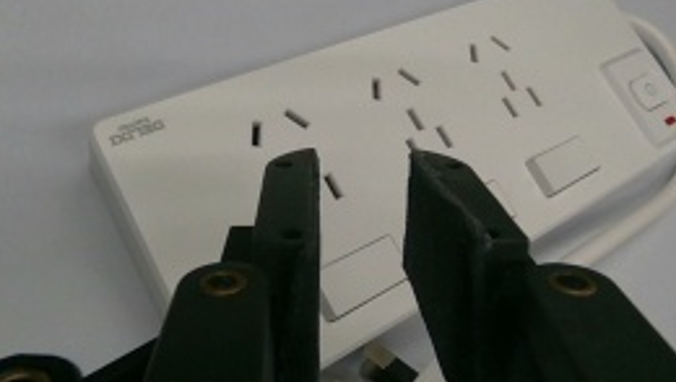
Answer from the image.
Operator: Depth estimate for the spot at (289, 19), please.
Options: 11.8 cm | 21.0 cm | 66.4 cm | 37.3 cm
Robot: 21.0 cm
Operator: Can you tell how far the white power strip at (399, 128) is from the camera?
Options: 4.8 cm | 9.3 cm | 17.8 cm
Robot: 17.8 cm
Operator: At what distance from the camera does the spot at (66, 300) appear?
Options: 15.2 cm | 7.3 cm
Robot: 15.2 cm
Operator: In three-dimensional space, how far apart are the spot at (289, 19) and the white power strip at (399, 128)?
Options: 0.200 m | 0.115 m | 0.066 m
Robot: 0.066 m
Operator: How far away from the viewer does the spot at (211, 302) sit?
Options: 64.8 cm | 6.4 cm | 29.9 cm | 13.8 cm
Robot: 6.4 cm
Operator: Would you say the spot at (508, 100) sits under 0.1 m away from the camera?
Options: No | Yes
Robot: No
